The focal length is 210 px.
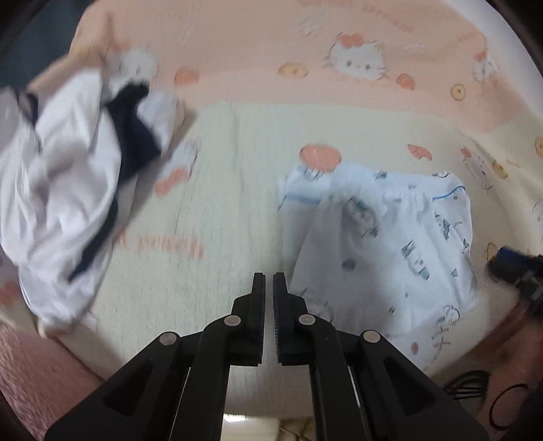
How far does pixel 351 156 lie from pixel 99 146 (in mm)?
390

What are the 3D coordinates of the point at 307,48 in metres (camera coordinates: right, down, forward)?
(0.092, -0.434, 0.368)

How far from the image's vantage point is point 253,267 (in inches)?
8.71

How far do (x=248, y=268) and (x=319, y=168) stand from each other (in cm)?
17.1

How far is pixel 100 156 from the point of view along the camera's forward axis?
221mm

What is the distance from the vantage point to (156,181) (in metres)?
0.296

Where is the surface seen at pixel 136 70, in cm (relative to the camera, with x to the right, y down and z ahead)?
(-37.5, -43.6, 36.8)

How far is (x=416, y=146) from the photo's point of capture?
0.311m

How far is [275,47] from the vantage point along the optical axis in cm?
37.1

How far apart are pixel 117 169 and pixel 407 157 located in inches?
18.32

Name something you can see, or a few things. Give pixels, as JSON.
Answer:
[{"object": "shorts", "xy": [380, 251]}]

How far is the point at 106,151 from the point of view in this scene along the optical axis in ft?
0.738

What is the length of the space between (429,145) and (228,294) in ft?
1.488

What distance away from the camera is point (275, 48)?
37.2 centimetres

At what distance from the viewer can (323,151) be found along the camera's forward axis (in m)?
0.302
